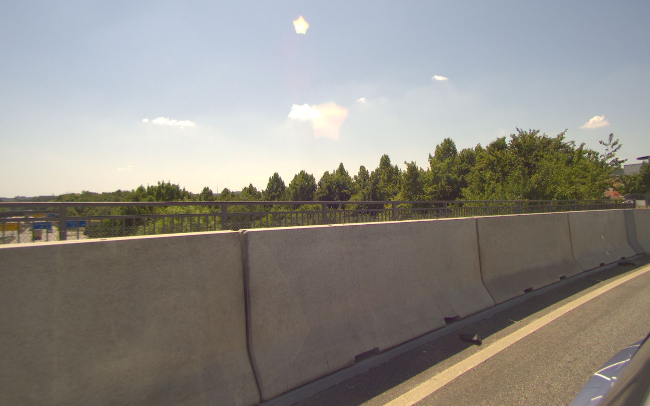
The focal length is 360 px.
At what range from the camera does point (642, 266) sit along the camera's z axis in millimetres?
7779

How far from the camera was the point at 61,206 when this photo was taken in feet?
13.8

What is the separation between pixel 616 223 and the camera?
8589 mm

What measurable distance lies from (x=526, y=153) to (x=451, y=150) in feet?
51.1

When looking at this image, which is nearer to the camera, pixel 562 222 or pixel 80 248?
pixel 80 248

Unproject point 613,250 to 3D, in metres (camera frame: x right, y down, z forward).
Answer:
(6.49, 1.02, 8.17)

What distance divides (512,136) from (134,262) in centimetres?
3036

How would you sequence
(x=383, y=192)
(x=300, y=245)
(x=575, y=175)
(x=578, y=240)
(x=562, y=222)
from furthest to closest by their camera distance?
(x=383, y=192) → (x=300, y=245) → (x=575, y=175) → (x=578, y=240) → (x=562, y=222)

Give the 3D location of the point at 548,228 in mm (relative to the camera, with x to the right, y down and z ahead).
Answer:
(3927, 420, 6366)

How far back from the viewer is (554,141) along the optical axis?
25.6 m

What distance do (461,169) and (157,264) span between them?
31.0 meters

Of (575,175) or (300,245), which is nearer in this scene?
(575,175)

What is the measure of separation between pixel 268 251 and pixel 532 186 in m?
47.4

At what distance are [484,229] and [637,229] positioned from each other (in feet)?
24.4

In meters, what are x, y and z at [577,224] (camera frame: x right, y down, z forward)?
(5.00, 0.41, 7.19)

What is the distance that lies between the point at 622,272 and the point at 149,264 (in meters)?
25.4

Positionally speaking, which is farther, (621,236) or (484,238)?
(621,236)

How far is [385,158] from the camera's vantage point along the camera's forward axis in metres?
52.3

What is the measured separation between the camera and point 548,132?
95.8 feet

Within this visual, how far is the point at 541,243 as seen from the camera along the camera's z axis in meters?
6.13

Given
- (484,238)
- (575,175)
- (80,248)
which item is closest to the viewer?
(80,248)

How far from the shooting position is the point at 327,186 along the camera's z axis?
2279 inches

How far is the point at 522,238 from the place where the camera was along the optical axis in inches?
224
